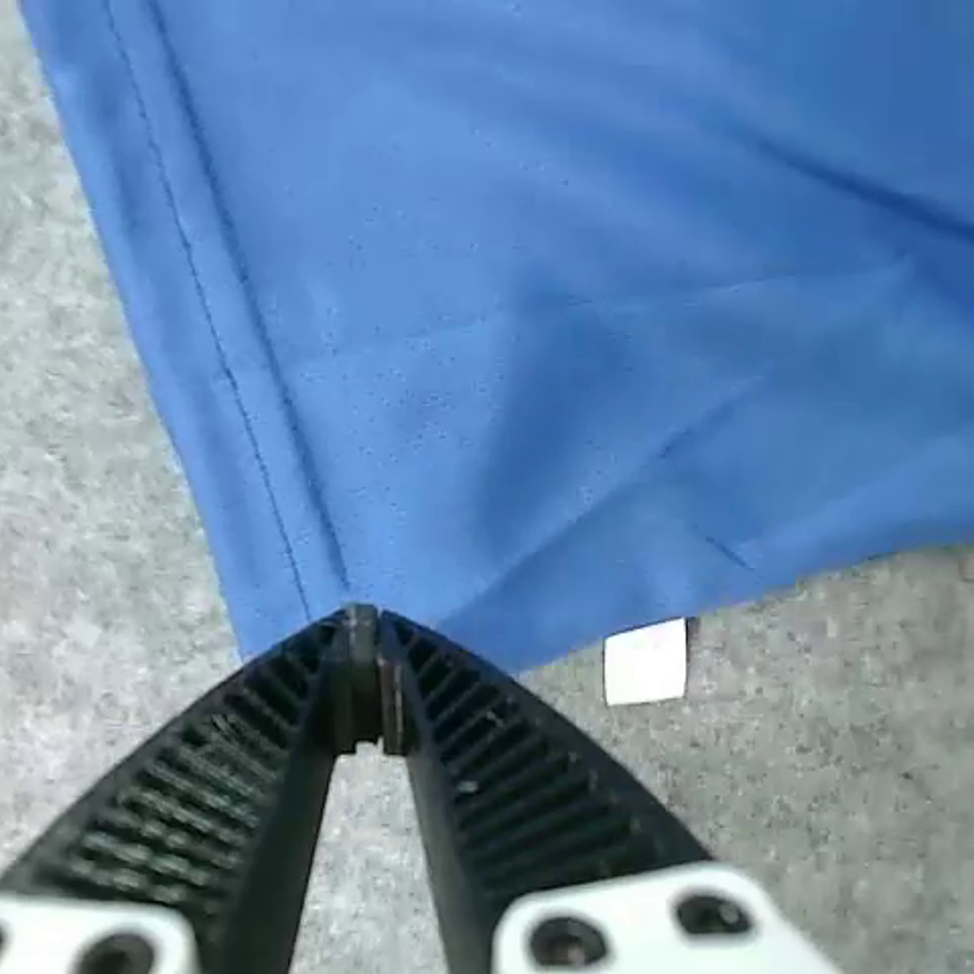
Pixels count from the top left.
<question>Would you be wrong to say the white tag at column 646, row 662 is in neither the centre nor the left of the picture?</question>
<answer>No.</answer>
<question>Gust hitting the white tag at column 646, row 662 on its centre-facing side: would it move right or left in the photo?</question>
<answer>Right.</answer>
